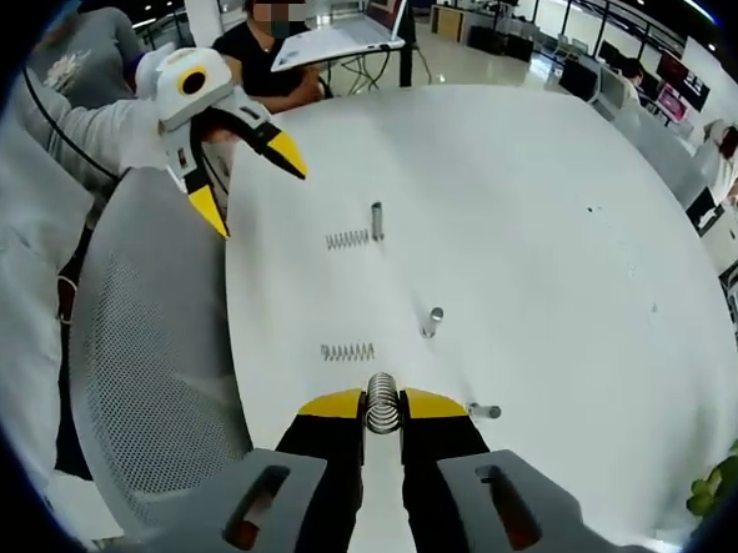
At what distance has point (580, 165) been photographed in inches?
15.64

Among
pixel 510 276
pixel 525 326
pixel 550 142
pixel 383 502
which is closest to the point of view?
pixel 383 502

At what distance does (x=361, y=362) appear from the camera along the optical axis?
25.6 centimetres

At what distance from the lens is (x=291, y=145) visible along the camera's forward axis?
209 millimetres

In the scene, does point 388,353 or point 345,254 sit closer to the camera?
point 388,353

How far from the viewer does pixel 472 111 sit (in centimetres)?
47.9

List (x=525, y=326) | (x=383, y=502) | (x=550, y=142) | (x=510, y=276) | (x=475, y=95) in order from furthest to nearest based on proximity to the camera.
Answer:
1. (x=475, y=95)
2. (x=550, y=142)
3. (x=510, y=276)
4. (x=525, y=326)
5. (x=383, y=502)

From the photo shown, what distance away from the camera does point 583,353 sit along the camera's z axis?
23.4 centimetres

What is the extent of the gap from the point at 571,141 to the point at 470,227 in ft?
1.52

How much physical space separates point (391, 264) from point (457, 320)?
99mm

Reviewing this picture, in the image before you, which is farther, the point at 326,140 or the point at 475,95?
the point at 475,95

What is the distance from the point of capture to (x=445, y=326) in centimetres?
26.7

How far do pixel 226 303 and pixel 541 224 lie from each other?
1.508ft

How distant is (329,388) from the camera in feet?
0.80

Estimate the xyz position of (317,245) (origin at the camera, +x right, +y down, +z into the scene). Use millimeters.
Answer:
(-64, -39, 324)

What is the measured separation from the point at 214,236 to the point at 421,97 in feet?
1.74

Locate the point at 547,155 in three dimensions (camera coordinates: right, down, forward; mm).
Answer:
(362, -247, 406)

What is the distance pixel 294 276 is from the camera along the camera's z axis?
306 millimetres

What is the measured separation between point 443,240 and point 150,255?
0.36 metres

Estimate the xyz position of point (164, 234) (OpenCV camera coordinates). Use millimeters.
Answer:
(-261, -54, 260)

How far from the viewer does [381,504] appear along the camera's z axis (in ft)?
0.60

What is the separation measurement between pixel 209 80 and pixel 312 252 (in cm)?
23.2

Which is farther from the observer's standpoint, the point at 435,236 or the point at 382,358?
the point at 435,236
